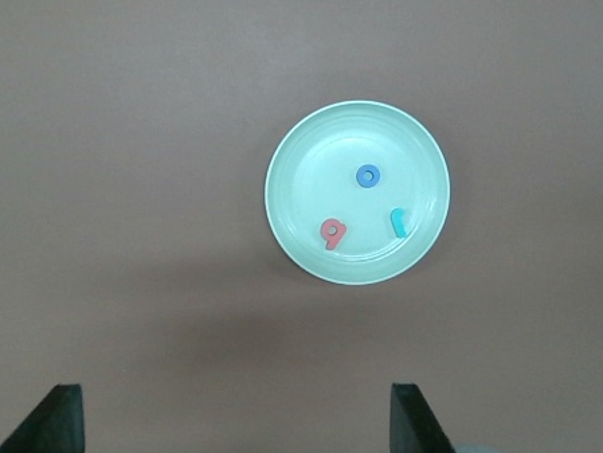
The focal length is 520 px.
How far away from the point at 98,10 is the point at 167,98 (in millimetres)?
118

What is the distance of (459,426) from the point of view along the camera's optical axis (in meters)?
0.635

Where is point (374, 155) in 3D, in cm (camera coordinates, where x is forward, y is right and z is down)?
(57.2, 7.9, -7.8)

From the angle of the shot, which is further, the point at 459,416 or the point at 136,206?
the point at 459,416

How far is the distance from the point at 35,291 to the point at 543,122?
0.598 metres

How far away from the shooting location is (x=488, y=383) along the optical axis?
2.063 ft

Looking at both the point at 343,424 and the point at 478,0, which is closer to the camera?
the point at 478,0

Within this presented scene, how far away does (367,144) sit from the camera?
1.868ft

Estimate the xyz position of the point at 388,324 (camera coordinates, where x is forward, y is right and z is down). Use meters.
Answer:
(0.609, 0.099, 0.112)

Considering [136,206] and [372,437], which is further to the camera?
[372,437]

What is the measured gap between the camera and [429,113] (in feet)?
1.879

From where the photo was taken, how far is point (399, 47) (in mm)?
559

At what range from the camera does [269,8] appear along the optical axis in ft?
1.777

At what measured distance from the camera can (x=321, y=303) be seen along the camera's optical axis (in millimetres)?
600

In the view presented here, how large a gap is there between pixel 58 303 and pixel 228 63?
329mm

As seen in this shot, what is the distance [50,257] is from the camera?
56.9cm

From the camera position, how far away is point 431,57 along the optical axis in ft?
1.846

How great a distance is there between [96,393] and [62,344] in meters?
0.069

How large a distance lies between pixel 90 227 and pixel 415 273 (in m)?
0.369

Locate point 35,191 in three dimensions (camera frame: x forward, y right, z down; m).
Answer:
(0.556, -0.294, -0.038)

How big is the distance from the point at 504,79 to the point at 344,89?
0.576 ft
